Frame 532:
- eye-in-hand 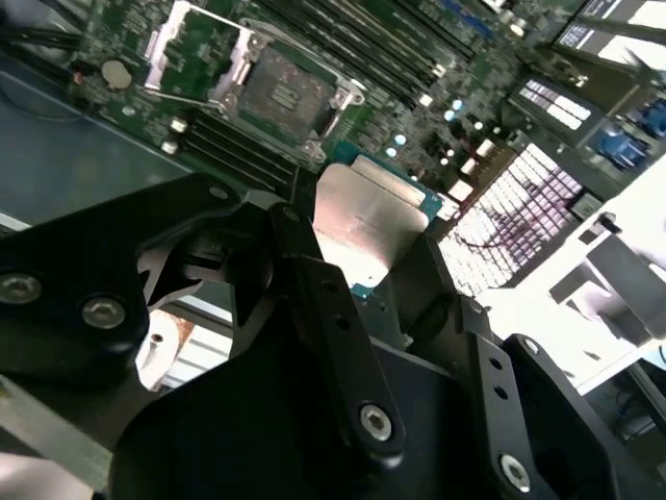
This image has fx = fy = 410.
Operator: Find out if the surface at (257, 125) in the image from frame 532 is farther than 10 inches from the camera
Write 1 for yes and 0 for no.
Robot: 1
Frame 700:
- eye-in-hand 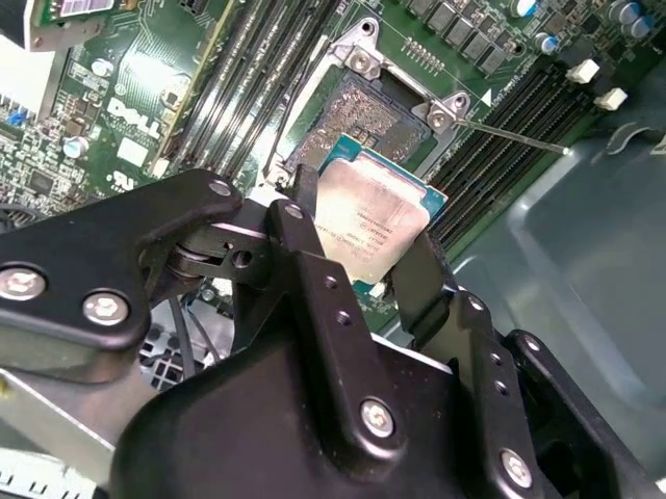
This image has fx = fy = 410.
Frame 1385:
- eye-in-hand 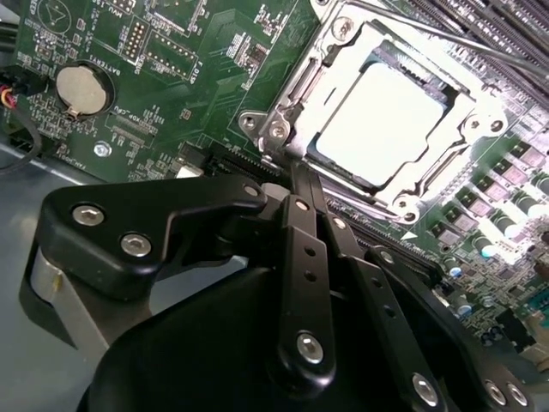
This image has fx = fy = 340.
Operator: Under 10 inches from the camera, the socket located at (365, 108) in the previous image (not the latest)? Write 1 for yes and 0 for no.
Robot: 1
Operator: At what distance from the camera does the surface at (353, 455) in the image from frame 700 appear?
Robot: 2.2 inches.
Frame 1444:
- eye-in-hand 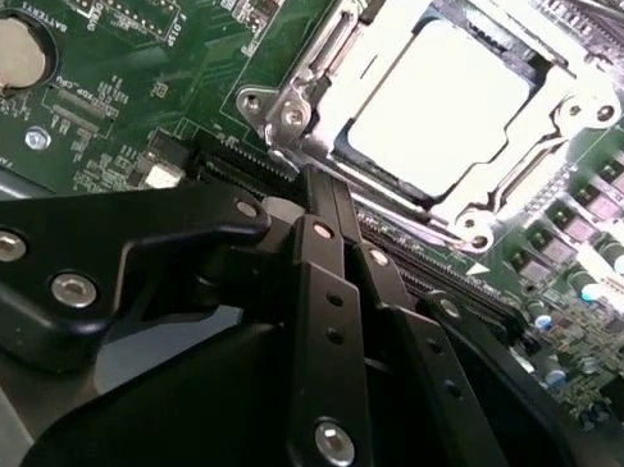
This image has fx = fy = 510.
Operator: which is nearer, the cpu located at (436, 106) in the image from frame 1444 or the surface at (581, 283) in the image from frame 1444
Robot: The cpu located at (436, 106) in the image from frame 1444 is nearer the lens.
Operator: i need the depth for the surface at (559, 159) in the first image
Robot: Somewhere near 10.2 inches.
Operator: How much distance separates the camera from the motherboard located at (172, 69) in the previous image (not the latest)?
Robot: I'd estimate 5.5 inches.
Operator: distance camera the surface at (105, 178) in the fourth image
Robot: It's roughly 6.5 inches from the lens.
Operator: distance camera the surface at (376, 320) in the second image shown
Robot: Its depth is about 11.0 inches.
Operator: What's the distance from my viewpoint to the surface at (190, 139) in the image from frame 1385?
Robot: I'd say 6.1 inches.
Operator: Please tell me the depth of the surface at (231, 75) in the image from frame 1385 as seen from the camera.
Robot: 5.5 inches or so.
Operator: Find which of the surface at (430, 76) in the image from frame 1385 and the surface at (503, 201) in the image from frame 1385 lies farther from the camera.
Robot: My answer is the surface at (503, 201) in the image from frame 1385.
